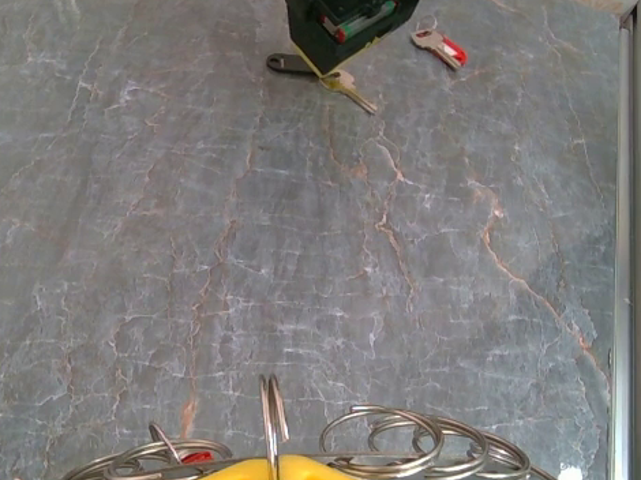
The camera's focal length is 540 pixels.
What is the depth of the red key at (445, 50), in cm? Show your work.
Actual size ≈ 5.1 cm
Opposite edges: (414, 32), (466, 63)
Apparent size = √((466 - 414)² + (63 - 32)²) = 61 px
Distance = focal length × actual size / apparent size = 540 × 5.1 / 61 = 45.1 cm
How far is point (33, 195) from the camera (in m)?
0.301
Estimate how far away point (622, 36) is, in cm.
50.8
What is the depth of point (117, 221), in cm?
29.8
